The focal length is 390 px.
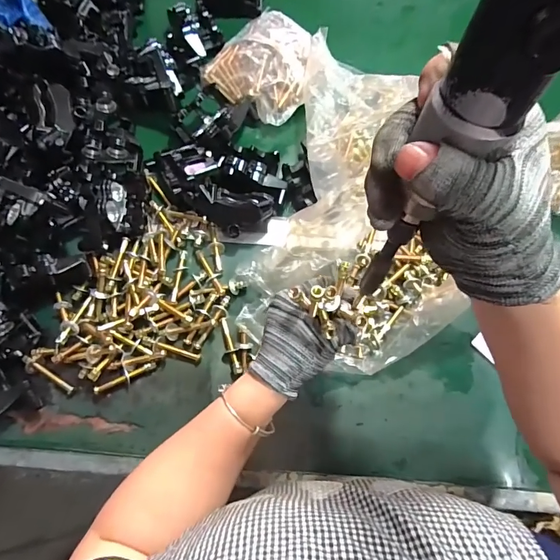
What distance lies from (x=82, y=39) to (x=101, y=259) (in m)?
0.33

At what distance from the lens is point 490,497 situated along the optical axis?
1.375 ft

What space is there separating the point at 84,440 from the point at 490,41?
50.1 cm

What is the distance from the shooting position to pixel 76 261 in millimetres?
474

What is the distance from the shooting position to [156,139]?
577mm

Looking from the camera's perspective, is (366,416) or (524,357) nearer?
(524,357)

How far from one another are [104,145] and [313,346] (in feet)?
1.30

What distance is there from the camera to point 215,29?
0.60 metres

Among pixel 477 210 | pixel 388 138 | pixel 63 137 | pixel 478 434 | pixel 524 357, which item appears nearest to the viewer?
pixel 477 210

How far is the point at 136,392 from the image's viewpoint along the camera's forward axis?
451 millimetres

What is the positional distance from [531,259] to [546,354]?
0.251 ft

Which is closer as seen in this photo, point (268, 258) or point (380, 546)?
point (380, 546)

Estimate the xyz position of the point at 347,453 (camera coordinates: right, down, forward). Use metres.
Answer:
(0.077, 0.197, 0.436)

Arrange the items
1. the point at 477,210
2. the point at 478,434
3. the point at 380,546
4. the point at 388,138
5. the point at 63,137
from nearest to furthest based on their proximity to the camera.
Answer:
1. the point at 477,210
2. the point at 388,138
3. the point at 380,546
4. the point at 478,434
5. the point at 63,137

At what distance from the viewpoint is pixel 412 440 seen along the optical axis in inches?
17.43

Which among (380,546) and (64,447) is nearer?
(380,546)

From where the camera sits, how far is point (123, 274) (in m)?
0.48

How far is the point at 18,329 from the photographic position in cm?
46.6

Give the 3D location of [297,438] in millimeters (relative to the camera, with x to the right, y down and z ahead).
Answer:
(20, 179, 436)

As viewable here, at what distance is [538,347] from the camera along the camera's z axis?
0.23 m

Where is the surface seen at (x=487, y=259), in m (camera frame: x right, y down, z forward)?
(0.103, -0.010, 0.190)

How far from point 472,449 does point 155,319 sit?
39.6 centimetres

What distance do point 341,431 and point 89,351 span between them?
0.30 m
